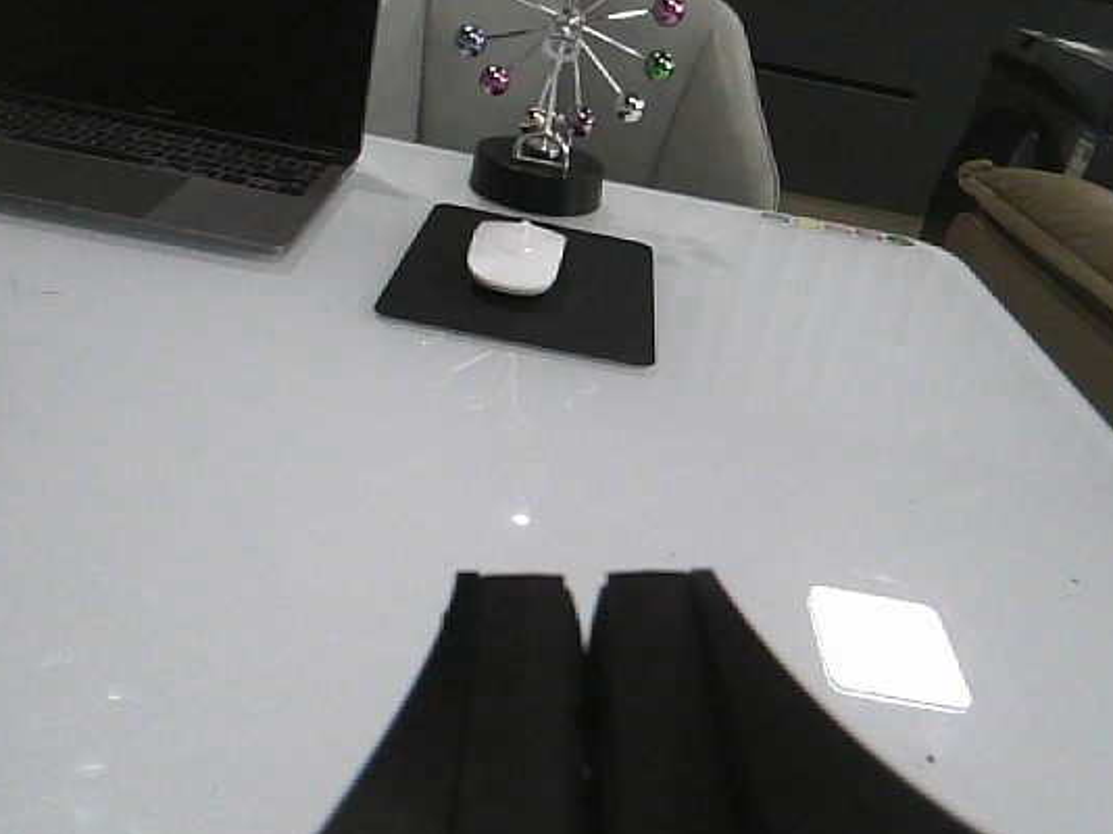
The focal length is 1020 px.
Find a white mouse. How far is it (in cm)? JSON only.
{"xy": [513, 255], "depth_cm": 63.8}
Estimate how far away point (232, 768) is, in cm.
30.0
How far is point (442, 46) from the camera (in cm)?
101.6
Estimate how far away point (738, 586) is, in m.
0.422
